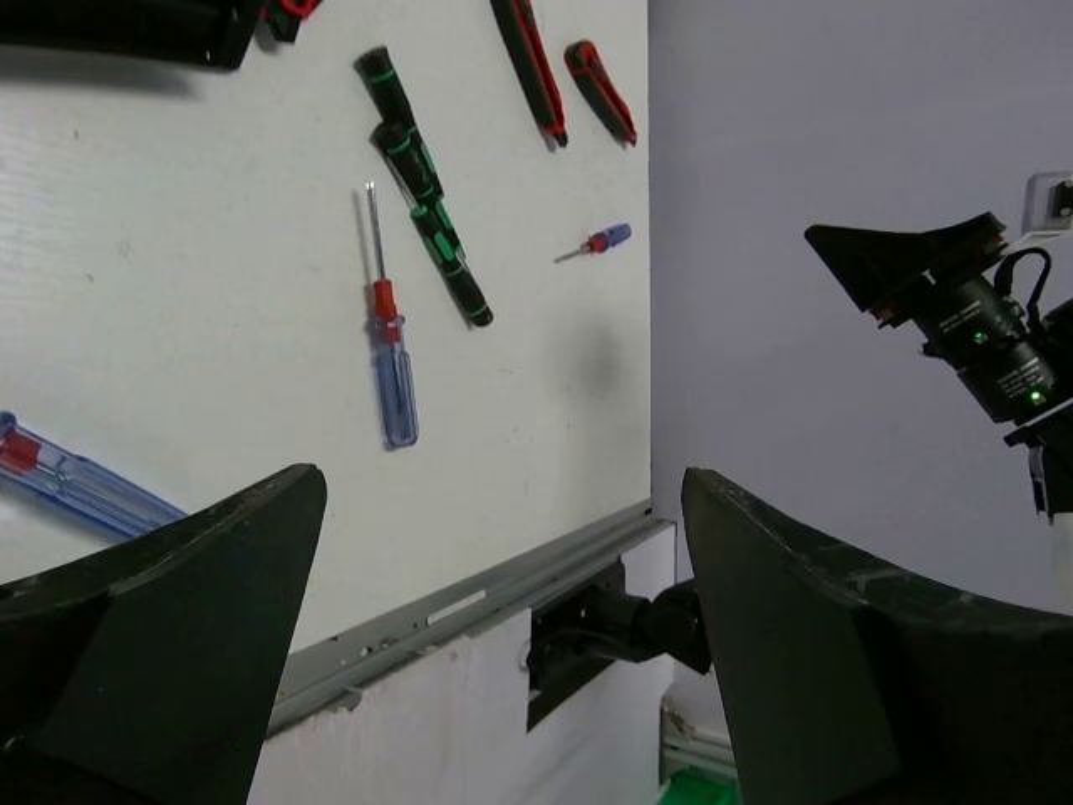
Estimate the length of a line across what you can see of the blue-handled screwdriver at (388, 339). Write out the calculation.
Actual span ≈ 16.3 cm
Edges: (367, 183), (404, 446)
Span in the image = √((404 - 367)² + (446 - 183)²) = 266 px
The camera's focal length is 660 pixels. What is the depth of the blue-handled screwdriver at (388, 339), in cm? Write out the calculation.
Distance = focal length · actual span / span in the image = 660 · 16.3 / 266 = 40.4 cm
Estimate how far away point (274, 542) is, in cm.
12.2
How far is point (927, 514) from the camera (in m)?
0.76
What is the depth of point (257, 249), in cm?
33.0
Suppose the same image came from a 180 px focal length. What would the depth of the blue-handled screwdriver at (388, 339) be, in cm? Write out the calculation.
Distance = focal length · actual span / span in the image = 180 · 16.3 / 266 = 11.0 cm
